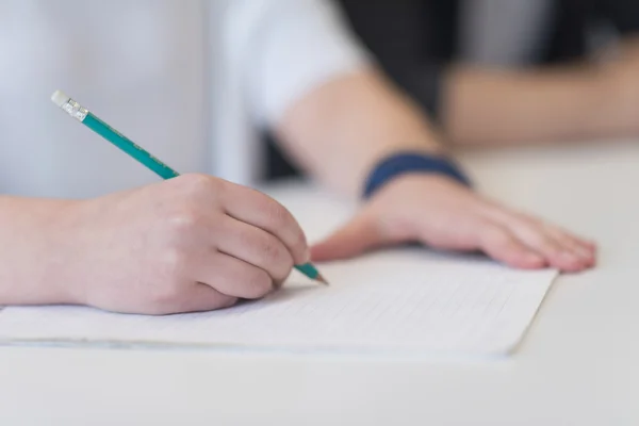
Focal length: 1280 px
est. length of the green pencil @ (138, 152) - 6.6in
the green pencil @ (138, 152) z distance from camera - 25.9in
